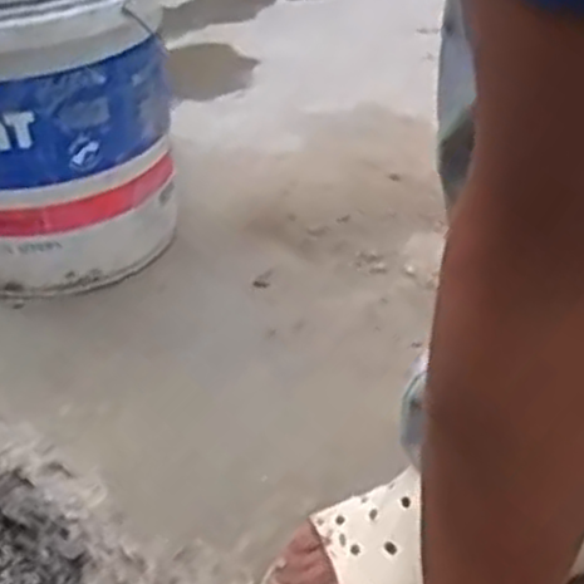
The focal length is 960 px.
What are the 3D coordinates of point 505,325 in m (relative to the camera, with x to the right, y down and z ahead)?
(0.070, 0.011, 0.316)

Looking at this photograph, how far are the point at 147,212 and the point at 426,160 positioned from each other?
0.38 meters

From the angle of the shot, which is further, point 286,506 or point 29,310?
point 29,310

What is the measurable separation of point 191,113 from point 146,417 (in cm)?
58.0

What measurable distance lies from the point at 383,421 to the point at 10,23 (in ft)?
1.49

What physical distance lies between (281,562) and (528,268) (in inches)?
15.76

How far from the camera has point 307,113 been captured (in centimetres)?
133.9

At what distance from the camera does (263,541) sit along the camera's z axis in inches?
27.40

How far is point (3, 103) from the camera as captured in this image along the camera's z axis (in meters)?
0.85

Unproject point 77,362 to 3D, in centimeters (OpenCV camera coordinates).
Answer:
(-19.7, 6.4, 87.5)

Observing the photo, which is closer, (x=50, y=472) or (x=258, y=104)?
(x=50, y=472)

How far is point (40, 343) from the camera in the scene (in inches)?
35.29

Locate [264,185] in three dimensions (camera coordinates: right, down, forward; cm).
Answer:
(-3.3, -12.8, 114.3)

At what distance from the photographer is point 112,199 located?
0.95m

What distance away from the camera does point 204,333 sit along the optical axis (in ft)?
3.00

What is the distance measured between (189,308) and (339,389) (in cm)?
19.4

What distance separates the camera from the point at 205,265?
101.1 cm

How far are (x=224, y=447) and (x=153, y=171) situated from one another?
32.7 centimetres

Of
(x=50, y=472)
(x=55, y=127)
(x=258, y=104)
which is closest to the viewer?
(x=50, y=472)

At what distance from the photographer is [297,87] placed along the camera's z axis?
4.645 ft

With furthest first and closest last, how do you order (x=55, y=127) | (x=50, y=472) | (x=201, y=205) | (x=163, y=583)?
(x=201, y=205) → (x=55, y=127) → (x=50, y=472) → (x=163, y=583)

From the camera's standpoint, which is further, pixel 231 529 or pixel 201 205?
pixel 201 205

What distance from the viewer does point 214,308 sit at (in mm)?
947
